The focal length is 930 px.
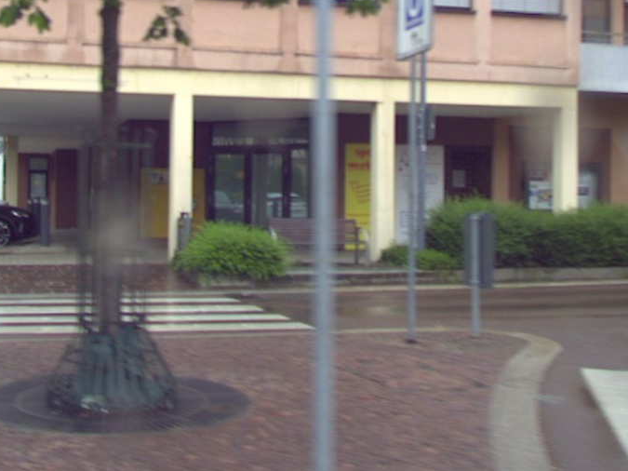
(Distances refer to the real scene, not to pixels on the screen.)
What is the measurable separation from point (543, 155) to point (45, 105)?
1145 cm

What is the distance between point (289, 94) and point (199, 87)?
176cm

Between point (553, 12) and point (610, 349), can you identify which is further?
point (553, 12)

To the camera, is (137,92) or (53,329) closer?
(53,329)

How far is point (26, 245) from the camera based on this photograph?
20.0 meters

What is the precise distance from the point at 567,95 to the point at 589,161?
362cm

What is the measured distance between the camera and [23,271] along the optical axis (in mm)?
15376

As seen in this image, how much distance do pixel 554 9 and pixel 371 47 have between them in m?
4.07

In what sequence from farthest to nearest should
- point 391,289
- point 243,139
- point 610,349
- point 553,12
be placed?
point 243,139 > point 553,12 > point 391,289 > point 610,349

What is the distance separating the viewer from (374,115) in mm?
20828

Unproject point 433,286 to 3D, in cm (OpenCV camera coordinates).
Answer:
(195, 80, 1585)

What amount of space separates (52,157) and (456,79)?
2326 cm

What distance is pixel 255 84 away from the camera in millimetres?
17115

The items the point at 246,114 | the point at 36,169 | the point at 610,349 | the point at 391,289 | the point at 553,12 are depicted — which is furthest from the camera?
the point at 36,169

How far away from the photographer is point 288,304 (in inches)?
499

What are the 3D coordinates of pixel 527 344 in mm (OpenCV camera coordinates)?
(2017, 1004, 9232)

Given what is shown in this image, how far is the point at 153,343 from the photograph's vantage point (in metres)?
22.4

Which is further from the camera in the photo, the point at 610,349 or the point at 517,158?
the point at 517,158

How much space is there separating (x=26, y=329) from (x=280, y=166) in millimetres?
12966

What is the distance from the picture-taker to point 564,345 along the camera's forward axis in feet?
31.0

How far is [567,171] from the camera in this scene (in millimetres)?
19341

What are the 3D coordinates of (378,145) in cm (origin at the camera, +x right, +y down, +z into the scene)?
(120, -169, 1799)

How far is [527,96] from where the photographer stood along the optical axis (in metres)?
19.0
